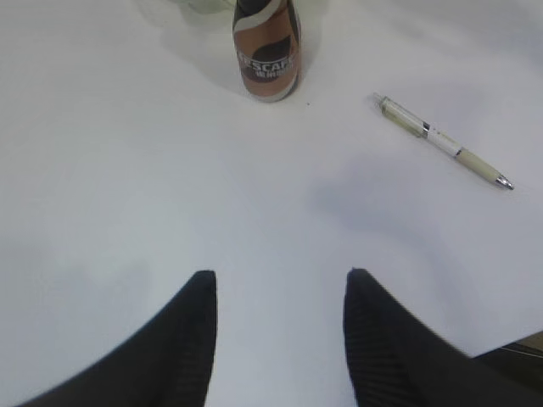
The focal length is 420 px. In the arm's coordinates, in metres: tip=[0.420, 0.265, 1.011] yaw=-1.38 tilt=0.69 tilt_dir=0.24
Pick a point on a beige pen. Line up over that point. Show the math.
Beige pen: at (391, 109)
Spot straight below the gripper: (286, 319)
Error right in the image: about 0.097 m
Error up in the image: about 0.187 m
Image right, in the arm's axes = (cos(yaw), sin(yaw)) = (cos(-1.38), sin(-1.38)) = (0.190, -0.982)
Image up, in the arm's axes = (-sin(yaw), cos(yaw)) = (0.982, 0.190)
Move = error right * image right + error up * image up = 0.097 * (0.190, -0.982) + 0.187 * (0.982, 0.190) = (0.202, -0.060) m
Target = tip + move = (0.420, 0.265) + (0.202, -0.060) = (0.622, 0.205) m
Length of the move = sqrt(0.202^2 + (-0.060)^2) = 0.211 m
Lined up already (within 0.02 m)? 0.211 >= 0.02, so no
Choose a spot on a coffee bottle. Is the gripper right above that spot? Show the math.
Coffee bottle: at (266, 25)
Spot straight below the gripper: (286, 319)
Error right in the image: about -0.014 m
Error up in the image: about 0.207 m
Image right, in the arm's axes = (cos(yaw), sin(yaw)) = (cos(-1.38), sin(-1.38)) = (0.190, -0.982)
Image up, in the arm's axes = (-sin(yaw), cos(yaw)) = (0.982, 0.190)
Move = error right * image right + error up * image up = -0.014 * (0.190, -0.982) + 0.207 * (0.982, 0.190) = (0.201, 0.053) m
Target = tip + move = (0.420, 0.265) + (0.201, 0.053) = (0.621, 0.318) m
Length of the move = sqrt(0.201^2 + 0.053^2) = 0.208 m
Lined up (within 0.02 m)? 0.208 >= 0.02, so no
